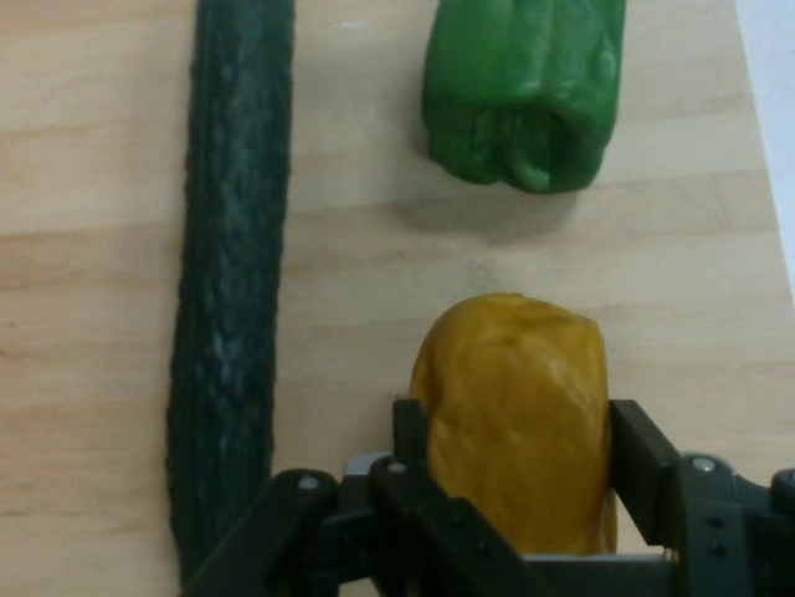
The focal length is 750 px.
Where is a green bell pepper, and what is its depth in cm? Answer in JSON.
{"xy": [522, 87], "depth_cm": 23.2}
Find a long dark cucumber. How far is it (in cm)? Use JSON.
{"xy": [230, 286], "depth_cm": 25.5}
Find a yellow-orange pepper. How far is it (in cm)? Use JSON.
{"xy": [516, 417], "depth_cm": 16.5}
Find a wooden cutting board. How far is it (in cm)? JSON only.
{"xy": [374, 275], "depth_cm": 28.8}
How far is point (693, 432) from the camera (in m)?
0.262
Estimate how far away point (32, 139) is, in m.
0.321
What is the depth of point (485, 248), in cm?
28.6
